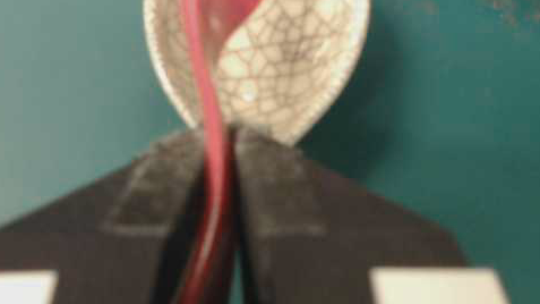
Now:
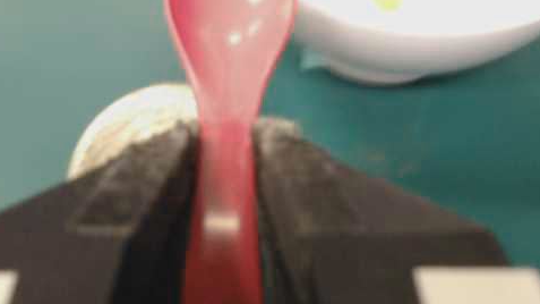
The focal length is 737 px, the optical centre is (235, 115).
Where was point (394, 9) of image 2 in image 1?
out of view
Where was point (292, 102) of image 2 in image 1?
out of view
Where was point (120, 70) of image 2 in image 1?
out of view
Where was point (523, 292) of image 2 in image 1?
on the gripper
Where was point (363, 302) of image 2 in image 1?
on the gripper
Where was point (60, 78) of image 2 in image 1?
out of view
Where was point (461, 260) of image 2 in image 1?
on the gripper
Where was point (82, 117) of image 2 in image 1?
out of view
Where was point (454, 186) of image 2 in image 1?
out of view
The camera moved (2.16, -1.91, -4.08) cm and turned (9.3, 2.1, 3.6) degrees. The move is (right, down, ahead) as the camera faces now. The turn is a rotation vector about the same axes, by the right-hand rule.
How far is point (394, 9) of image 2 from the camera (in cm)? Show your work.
Match in image 1: out of view, so can't triangulate
Estimated depth ≈ 31.0 cm
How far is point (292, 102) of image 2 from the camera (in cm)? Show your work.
Match in image 1: out of view, so can't triangulate
Estimated depth ≈ 30.1 cm
